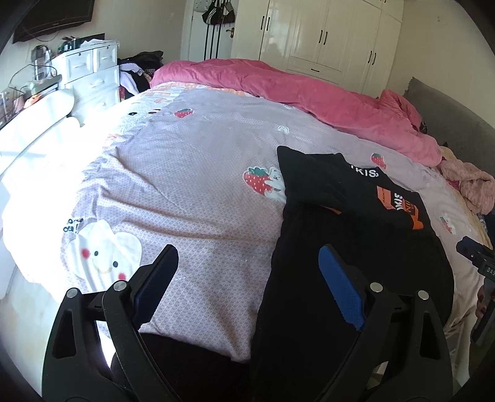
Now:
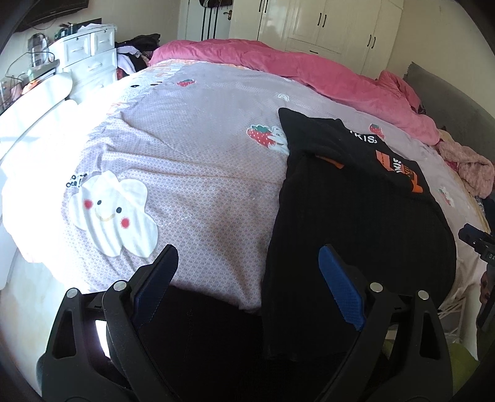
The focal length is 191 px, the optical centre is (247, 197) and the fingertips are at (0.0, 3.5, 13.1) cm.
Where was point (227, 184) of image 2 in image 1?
[219, 246]
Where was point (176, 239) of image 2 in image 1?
[170, 299]
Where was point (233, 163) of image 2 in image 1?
[227, 218]
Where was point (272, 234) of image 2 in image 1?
[262, 296]
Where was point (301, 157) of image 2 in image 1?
[297, 209]
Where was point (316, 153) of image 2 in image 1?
[313, 202]
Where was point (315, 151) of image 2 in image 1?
[313, 200]
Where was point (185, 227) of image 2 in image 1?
[179, 288]
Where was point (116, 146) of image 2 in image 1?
[110, 189]
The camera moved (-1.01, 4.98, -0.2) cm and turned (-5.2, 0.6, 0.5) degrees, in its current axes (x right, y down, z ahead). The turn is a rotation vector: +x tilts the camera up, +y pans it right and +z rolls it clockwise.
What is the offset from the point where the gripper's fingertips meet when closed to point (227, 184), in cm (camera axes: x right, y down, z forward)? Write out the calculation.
In image 1: (219, 246)
Lens distortion: small
Corrected for the turn = (219, 246) rotated by (5.2, -0.6, -0.5) degrees = (218, 228)
Disparity in y = 228 − 184 = 44 px
Pixels from centre = 228 − 197 = 31 px
Depth = (focal length × move down − pixels from centre × move ahead) / disparity = (191 × 4.98 − 31 × (-0.2)) / 44 = (951.18 − (-6.2)) / 44 = 957.38 / 44 = 21.8 cm
Right of the camera = (x − centre x) × depth / focal length = (227 − 247) × 21.8 / 191 = -2.3 cm
Down from the camera = (y − centre y) × depth / focal length = (184 − 197) × 21.8 / 191 = -1.5 cm
From the fingertips = (right, down, depth) − fingertips = (-2.3, -1.5, 21.8) − (0.0, 3.5, 13.1) = (-2.3, -5.0, 8.7) cm
Between the fingers? no
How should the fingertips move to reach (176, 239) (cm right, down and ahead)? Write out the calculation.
In image 1: (170, 299)
Lens distortion: too large to triangulate
Depth ≈ 17.8 cm
Right of the camera ≈ -7.1 cm
Down from the camera ≈ 4.2 cm
From the fingertips = (right, down, depth) − fingertips = (-7.1, 4.2, 17.8) − (0.0, 3.5, 13.1) = (-7.1, 0.7, 4.7) cm
Between the fingers? no
